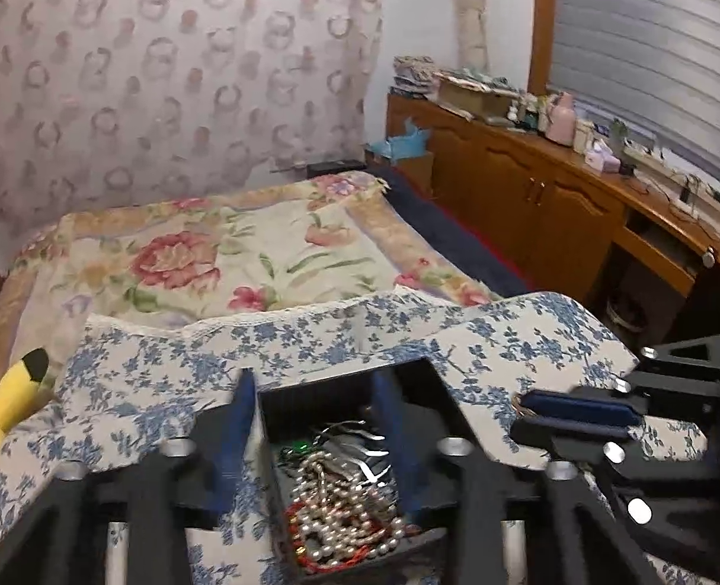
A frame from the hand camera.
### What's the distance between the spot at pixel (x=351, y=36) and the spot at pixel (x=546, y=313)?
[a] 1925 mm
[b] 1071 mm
[a] 1925 mm

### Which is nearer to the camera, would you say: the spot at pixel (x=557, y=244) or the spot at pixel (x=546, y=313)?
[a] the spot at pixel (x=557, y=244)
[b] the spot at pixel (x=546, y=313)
[b] the spot at pixel (x=546, y=313)

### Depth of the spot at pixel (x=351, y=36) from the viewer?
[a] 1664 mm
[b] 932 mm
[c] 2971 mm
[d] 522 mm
[a] 1664 mm

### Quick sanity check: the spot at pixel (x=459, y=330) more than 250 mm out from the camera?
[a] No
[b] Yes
[b] Yes

